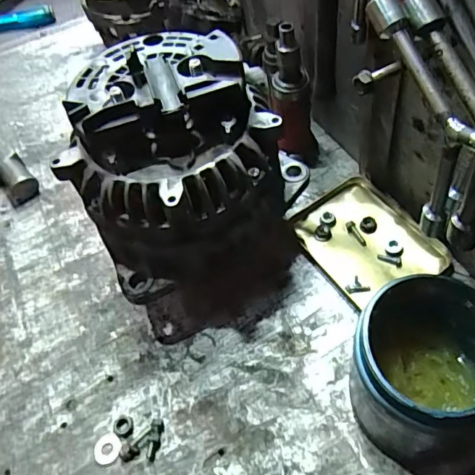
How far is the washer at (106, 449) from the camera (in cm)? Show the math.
Edge pixels: (107, 433), (107, 466)
Actual size: about 2.3 cm
Size in pixels = 466 - 433 = 33 px
Focal length: about 490 px
Depth = focal length * actual size / size in pixels = 490 * 2.3 / 33 = 34.2 cm
